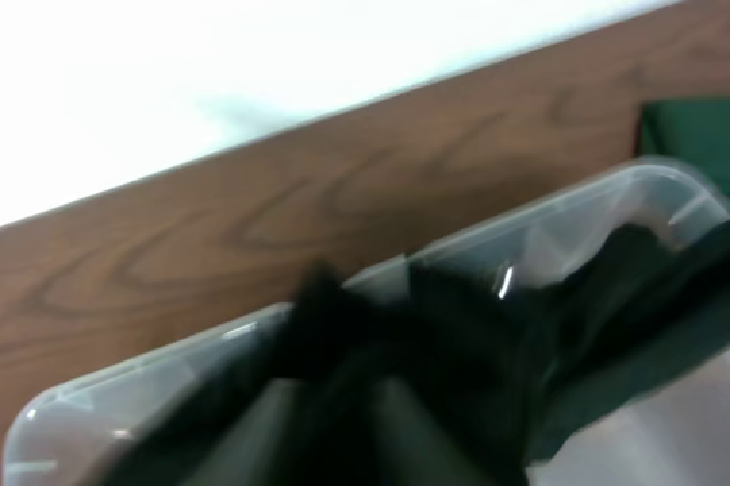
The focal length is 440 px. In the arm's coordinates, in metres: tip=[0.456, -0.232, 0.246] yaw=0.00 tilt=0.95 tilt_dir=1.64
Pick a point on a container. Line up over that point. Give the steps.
Container: at (677, 439)
Going straight down, the gripper lands at: (361, 453)
Offset right in the picture ≈ 0.205 m
Offset up in the picture ≈ 0.006 m
Picture right, in the arm's axes = (cos(yaw), sin(yaw)) = (cos(0.00), sin(0.00)) = (1.000, 0.000)
Picture up, in the arm's axes = (-sin(yaw), cos(yaw)) = (0.000, 1.000)
Move = offset right · picture right + offset up · picture up = 0.205 · (1.000, 0.000) + 0.006 · (0.000, 1.000) = (0.205, 0.006) m
Goal = tip + move = (0.456, -0.232) + (0.205, 0.006) = (0.661, -0.226) m
Length of the move = √(0.205² + 0.006²) = 0.205 m
Lined up already (within 0.02 m)? 0.205 ≥ 0.02, so no
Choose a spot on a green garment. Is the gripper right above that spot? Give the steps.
Green garment: at (698, 130)
Going straight down, the gripper lands at: (361, 453)
Offset right in the picture ≈ 0.285 m
Offset up in the picture ≈ 0.235 m
Picture right, in the arm's axes = (cos(yaw), sin(yaw)) = (cos(0.00), sin(0.00)) = (1.000, 0.000)
Picture up, in the arm's axes = (-sin(yaw), cos(yaw)) = (0.000, 1.000)
Move = offset right · picture right + offset up · picture up = 0.285 · (1.000, 0.000) + 0.235 · (0.000, 1.000) = (0.285, 0.235) m
Goal = tip + move = (0.456, -0.232) + (0.285, 0.235) = (0.741, 0.003) m
Length of the move = √(0.285² + 0.235²) = 0.369 m
Lined up (within 0.02 m)? 0.369 ≥ 0.02, so no
